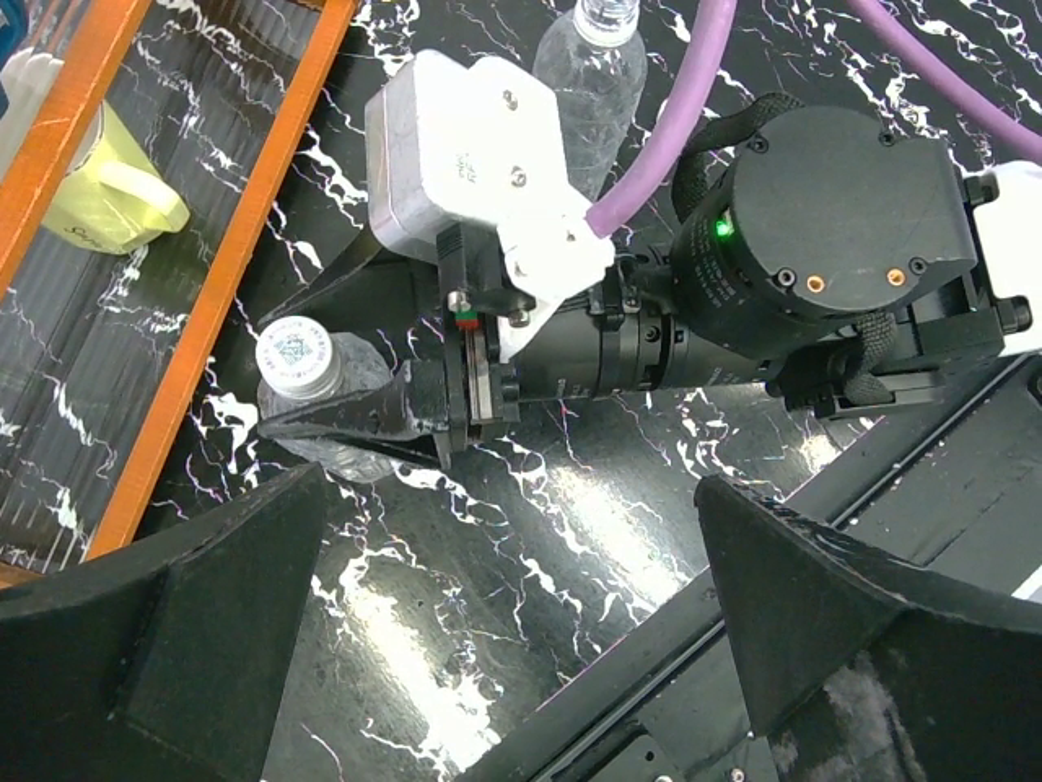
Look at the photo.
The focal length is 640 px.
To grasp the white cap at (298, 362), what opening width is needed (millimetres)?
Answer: Around 31 mm across.
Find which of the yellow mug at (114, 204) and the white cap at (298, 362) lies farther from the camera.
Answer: The yellow mug lies farther out.
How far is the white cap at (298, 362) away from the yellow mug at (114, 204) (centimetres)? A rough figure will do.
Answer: That's roughly 22 cm.
